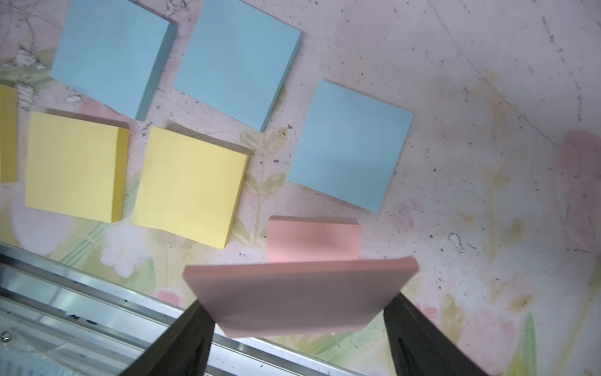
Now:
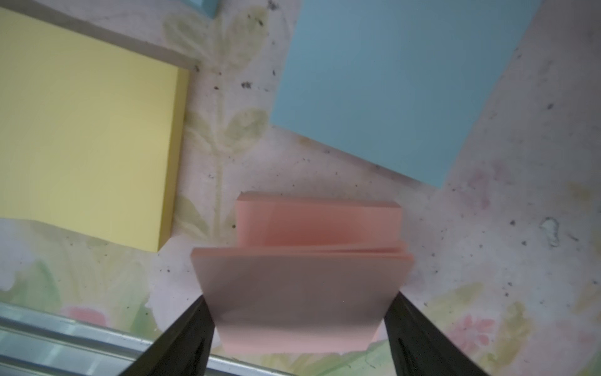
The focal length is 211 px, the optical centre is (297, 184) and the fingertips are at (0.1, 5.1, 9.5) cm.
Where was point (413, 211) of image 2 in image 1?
[368, 228]
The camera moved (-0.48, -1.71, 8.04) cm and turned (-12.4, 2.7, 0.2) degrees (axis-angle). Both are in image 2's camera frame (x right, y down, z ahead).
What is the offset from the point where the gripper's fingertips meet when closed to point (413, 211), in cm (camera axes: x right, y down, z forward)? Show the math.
Same point in image 1: (368, 228)
Lens distortion: small
Without the rotation = (368, 228) rotated by (12.4, -2.7, -0.2) degrees = (356, 181)
Shift in x = 356 - 413 = -57 px
Pixels from centre = 356 - 297 = 59 px
Depth = (focal length * move right - pixels from centre * move ahead) / shift = (211 * (-0.48) - 59 * 8.04) / (-57) = (-101.28 - 474.36) / (-57) = -575.64 / (-57) = 10.1 cm
Right of the camera = (x - centre x) * depth / focal length = (413 - 297) * 10.1 / 211 = 5.6 cm
Down from the camera = (y - centre y) * depth / focal length = (211 - 184) * 10.1 / 211 = 1.3 cm
Offset = (right, down, depth) - fingertips = (5.6, 1.3, 10.1) - (0.1, 5.1, 9.5) = (5.5, -3.8, 0.6) cm
Between the fingers? no
